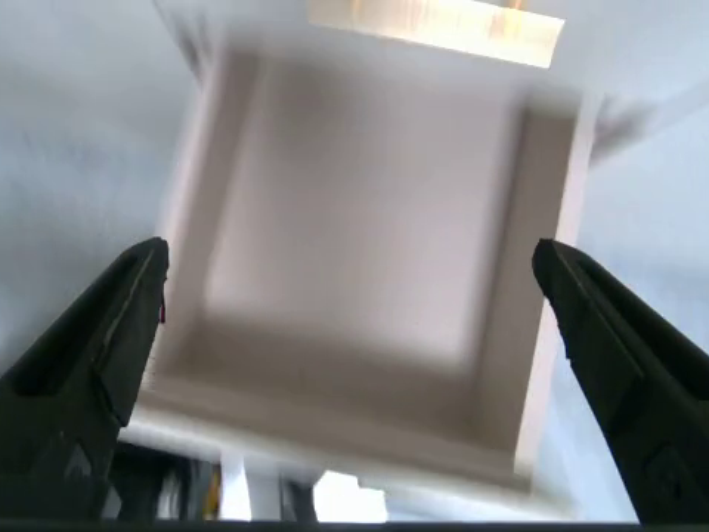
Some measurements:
In this image, the depth of the point at (201, 333) is roughly 533 millimeters.
Between the point at (74, 179) and the point at (677, 272), the distance is 1155 millimeters.
Measured from the camera, the point at (299, 376) is 534 millimeters away.
Seen from the camera, the point at (587, 86) lies at a depth of 381 millimeters.
Looking at the point at (677, 272) and the point at (229, 441), the one further back is the point at (677, 272).
The distance from the camera to the point at (74, 179) is 880 millimeters.
From the lens, the point at (686, 92) is about 374 millimeters away.
